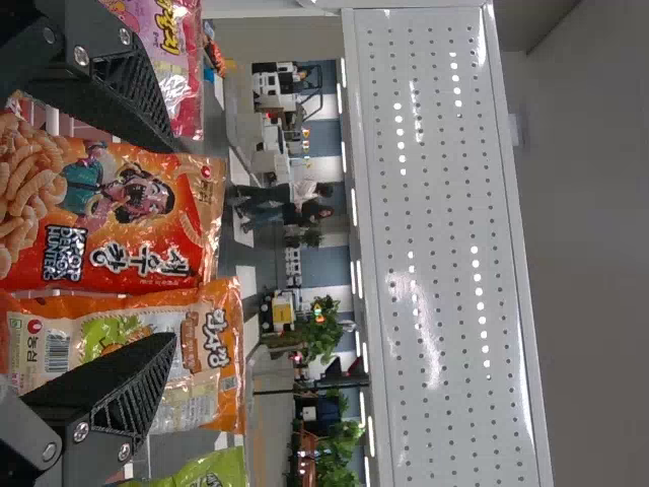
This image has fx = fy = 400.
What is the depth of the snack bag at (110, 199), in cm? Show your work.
Real size ≈ 14.4 cm
Opposite edges: (108, 291), (112, 144)
Size in pixels = √((112 - 108)² + (291 - 144)²) = 147 px
Distance = focal length · real size / size in pixels = 400 · 14.4 / 147 = 39.2 cm
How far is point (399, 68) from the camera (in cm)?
47.3
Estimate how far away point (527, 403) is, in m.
0.435
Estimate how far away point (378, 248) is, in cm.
44.9
